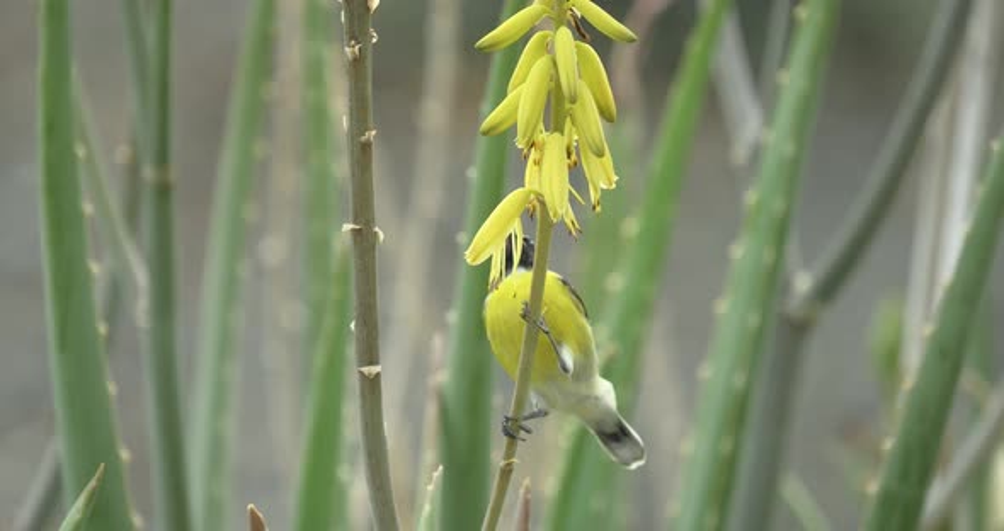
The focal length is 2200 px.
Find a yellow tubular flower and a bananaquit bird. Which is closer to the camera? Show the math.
Yellow tubular flower: at (499, 232), depth ≈ 66.4 cm
Bananaquit bird: at (557, 356), depth ≈ 82.1 cm
Comparison: 66.4 < 82.1
Answer: yellow tubular flower
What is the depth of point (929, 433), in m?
0.948
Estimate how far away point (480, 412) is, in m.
0.937
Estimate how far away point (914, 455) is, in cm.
95.2
